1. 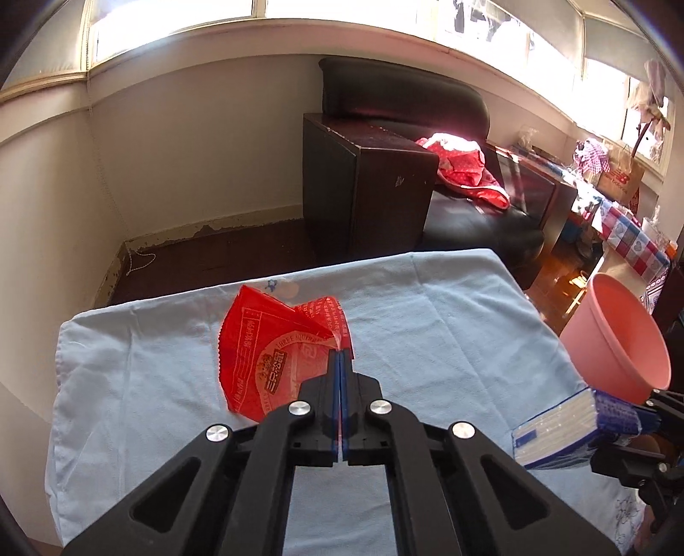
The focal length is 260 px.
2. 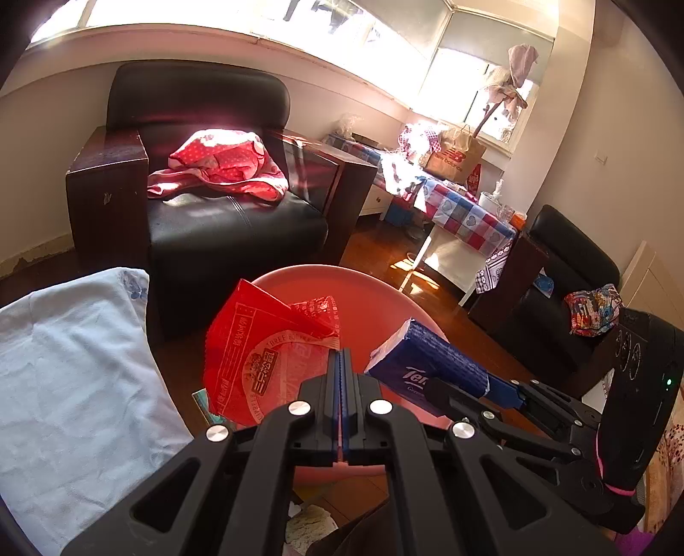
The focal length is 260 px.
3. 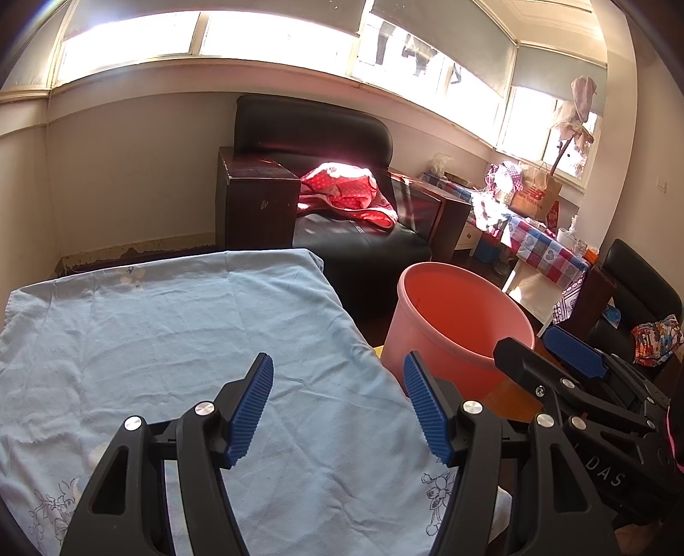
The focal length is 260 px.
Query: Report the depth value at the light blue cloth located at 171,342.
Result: 23.3 cm
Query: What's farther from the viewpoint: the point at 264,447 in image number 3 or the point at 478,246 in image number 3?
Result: the point at 478,246 in image number 3
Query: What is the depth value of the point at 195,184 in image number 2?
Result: 65.6 cm
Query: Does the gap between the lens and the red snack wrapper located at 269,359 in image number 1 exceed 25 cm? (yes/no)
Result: no
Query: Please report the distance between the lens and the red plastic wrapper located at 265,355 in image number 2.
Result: 14.2 cm
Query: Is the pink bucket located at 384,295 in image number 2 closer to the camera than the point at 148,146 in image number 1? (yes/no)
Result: yes
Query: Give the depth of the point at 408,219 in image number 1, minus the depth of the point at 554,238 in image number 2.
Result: -69.4 cm
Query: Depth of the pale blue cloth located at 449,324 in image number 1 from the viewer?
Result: 23.1 cm
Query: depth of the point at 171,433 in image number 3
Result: 6.3 cm
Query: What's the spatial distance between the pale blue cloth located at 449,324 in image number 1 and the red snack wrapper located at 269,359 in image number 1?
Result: 16.8 cm
